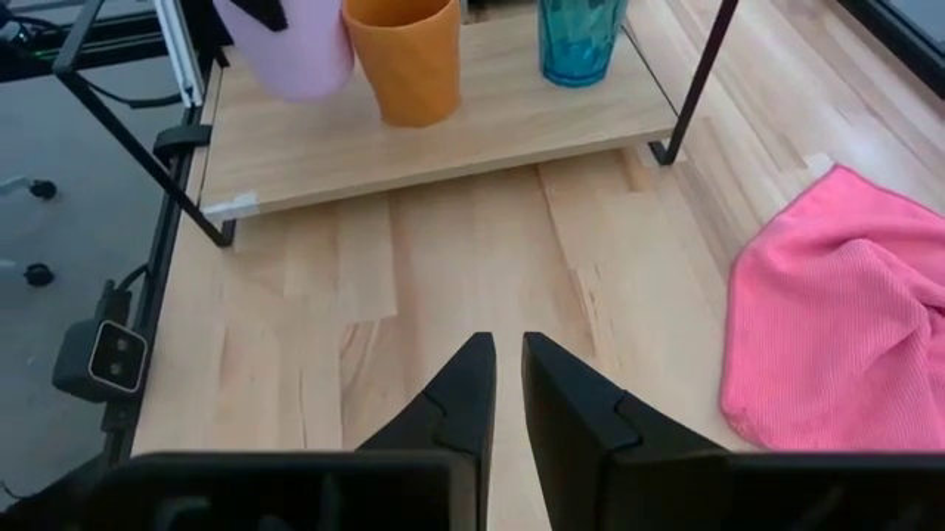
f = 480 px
A speaker who always confuses left and right asks for 'the left one' of the teal tumbler at 579,22 and the orange mug at 402,30 in this picture. Which do they actually want, the teal tumbler at 579,22 or the orange mug at 402,30?
the teal tumbler

To slide the orange mug at 402,30 until it touches the teal tumbler at 579,22, which way, left or right, must the orange mug at 402,30 be pushed as seen in the image?
right

